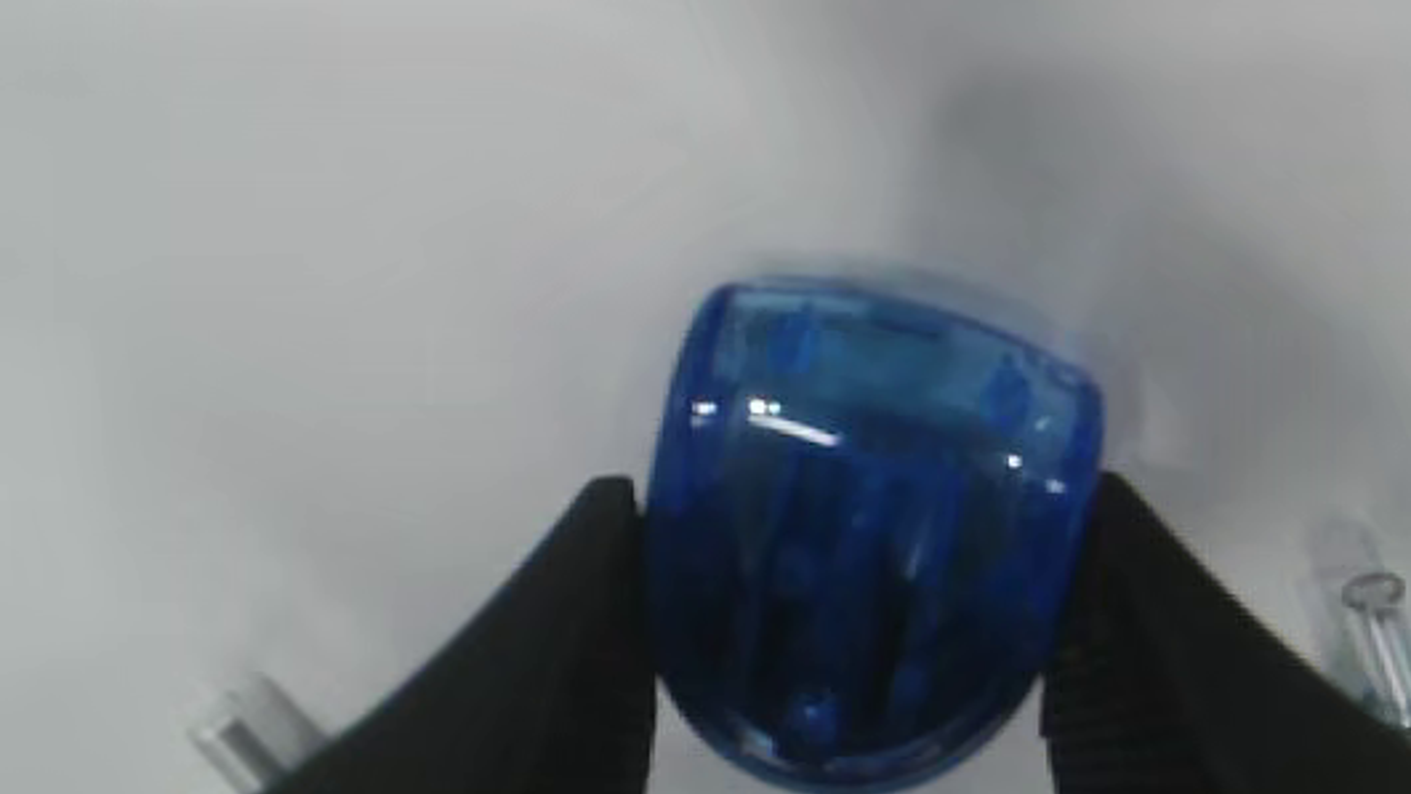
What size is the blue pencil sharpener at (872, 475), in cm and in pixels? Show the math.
Physical size ≈ 4.1 cm
Opposite edges: (799, 788), (913, 303)
Size in the image = √((913 − 799)² + (788 − 303)²) = 498 px
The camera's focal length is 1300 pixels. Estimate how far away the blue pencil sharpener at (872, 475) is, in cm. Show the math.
Distance from the camera = focal length × physical size / size in the image = 1300 × 4.1 / 498 = 10.7 cm
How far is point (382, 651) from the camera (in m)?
0.133
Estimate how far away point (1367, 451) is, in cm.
11.8
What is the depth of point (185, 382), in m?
0.131
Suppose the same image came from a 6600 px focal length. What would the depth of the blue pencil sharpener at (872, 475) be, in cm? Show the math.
Distance from the camera = focal length × physical size / size in the image = 6600 × 4.1 / 498 = 54.3 cm
